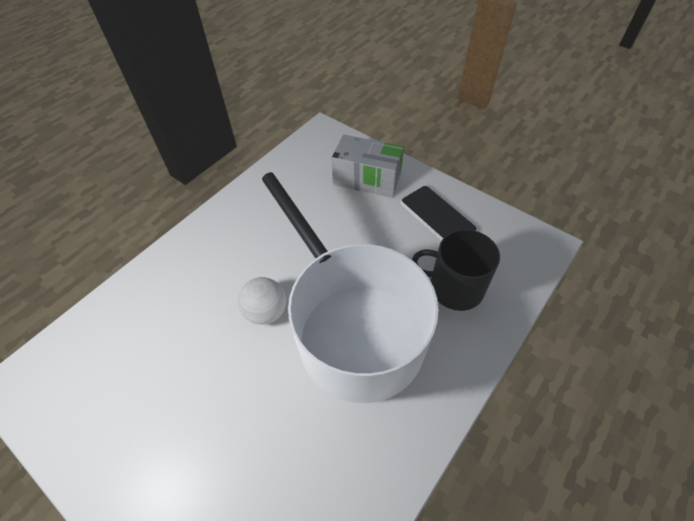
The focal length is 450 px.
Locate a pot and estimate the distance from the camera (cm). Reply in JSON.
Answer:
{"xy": [357, 313], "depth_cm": 71.4}

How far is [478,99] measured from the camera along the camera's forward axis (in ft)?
7.88

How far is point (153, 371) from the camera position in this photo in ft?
2.20

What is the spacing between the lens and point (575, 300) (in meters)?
1.74

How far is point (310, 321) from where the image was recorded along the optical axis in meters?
0.71

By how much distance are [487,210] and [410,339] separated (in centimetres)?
31.0

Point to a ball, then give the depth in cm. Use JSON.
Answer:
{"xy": [261, 300], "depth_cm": 65.7}

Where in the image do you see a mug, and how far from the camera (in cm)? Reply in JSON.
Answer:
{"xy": [464, 260], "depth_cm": 75.1}

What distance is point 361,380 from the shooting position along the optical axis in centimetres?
55.6

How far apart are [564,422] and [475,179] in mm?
1131

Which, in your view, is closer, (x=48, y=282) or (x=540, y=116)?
(x=48, y=282)

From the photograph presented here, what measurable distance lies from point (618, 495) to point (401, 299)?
1164mm

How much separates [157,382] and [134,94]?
1.53 meters

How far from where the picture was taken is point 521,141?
2273mm

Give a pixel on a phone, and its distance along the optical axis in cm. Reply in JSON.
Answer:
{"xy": [435, 212], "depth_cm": 82.8}

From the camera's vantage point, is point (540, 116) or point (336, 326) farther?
point (540, 116)

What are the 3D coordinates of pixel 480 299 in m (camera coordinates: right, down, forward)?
(0.210, 0.061, 0.705)

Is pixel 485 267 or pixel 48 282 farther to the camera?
pixel 48 282

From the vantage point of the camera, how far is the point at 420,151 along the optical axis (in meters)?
2.24

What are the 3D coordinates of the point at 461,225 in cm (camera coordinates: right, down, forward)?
(20.7, -6.4, 80.9)

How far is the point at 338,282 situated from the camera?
71.8cm
